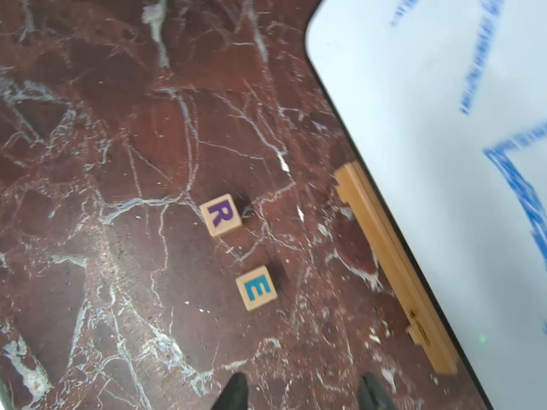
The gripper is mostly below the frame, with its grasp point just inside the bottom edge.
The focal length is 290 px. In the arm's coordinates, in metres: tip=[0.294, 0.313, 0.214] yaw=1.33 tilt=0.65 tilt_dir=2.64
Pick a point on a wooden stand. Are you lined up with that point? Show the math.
Wooden stand: pixel (426, 329)
Going straight down, the gripper lands at: (265, 310)
Error right in the image ≈ 0.134 m
Error up in the image ≈ -0.009 m
Image right, in the arm's axes = (cos(yaw), sin(yaw)) = (cos(1.33), sin(1.33)) = (0.238, 0.971)
Image up, in the arm's axes = (-sin(yaw), cos(yaw)) = (-0.971, 0.238)
Move = error right × image right + error up × image up = 0.134 × (0.238, 0.971) + (-0.009) × (-0.971, 0.238) = (0.041, 0.128) m
Target = tip + move = (0.294, 0.313) + (0.041, 0.128) = (0.335, 0.441) m
Length of the move = √(0.041² + 0.128²) = 0.134 m
Lined up (within 0.02 m)? 0.134 ≥ 0.02, so no
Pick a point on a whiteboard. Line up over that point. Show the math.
Whiteboard: pixel (527, 90)
Going straight down, the gripper lands at: (265, 310)
Error right in the image ≈ 0.135 m
Error up in the image ≈ 0.131 m
Image right, in the arm's axes = (cos(yaw), sin(yaw)) = (cos(1.33), sin(1.33)) = (0.238, 0.971)
Image up, in the arm's axes = (-sin(yaw), cos(yaw)) = (-0.971, 0.238)
Move = error right × image right + error up × image up = 0.135 × (0.238, 0.971) + 0.131 × (-0.971, 0.238) = (-0.095, 0.162) m
Target = tip + move = (0.294, 0.313) + (-0.095, 0.162) = (0.199, 0.475) m
Length of the move = √((-0.095)² + 0.162²) = 0.188 m
Lined up before moving (within 0.02 m)? 0.188 ≥ 0.02, so no
